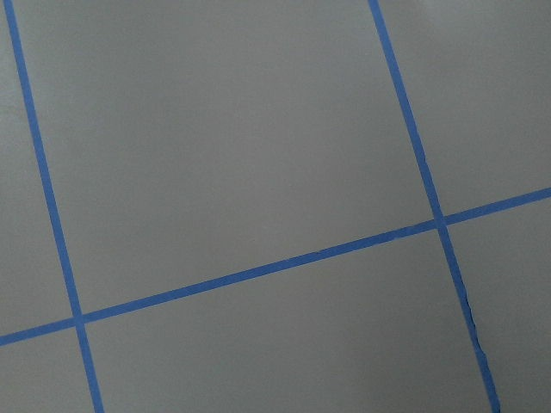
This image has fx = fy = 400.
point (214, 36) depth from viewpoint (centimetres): 44.5
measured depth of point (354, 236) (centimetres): 42.5
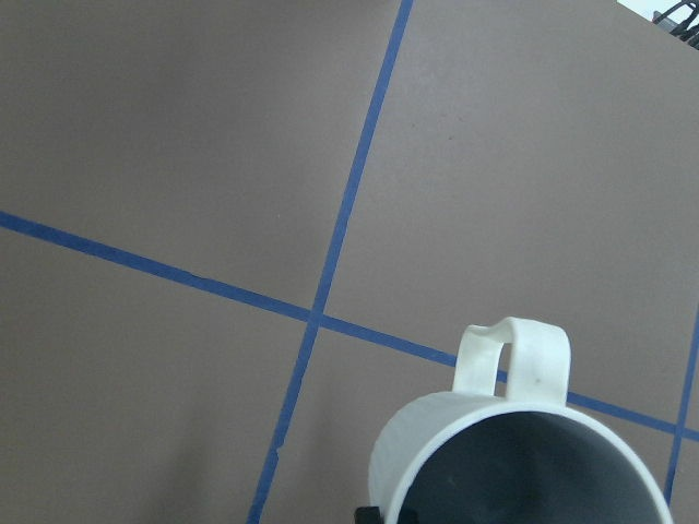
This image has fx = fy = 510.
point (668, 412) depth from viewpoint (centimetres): 50.2
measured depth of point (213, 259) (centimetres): 38.0
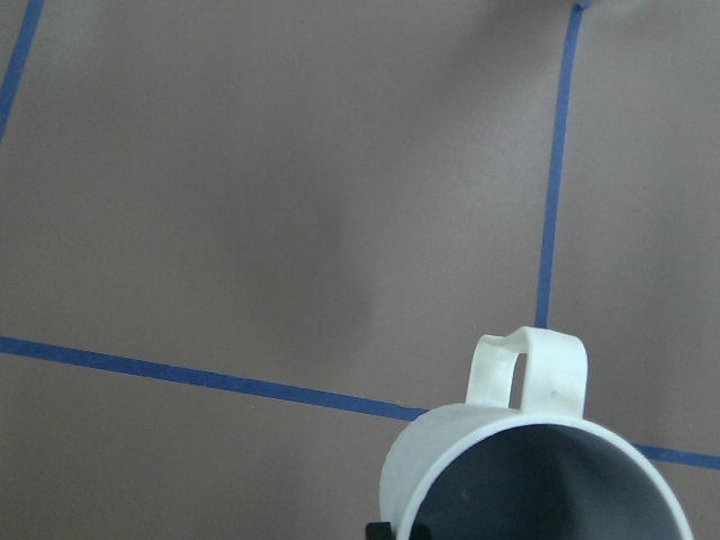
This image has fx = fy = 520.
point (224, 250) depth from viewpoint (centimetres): 36.0
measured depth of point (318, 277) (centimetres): 36.8
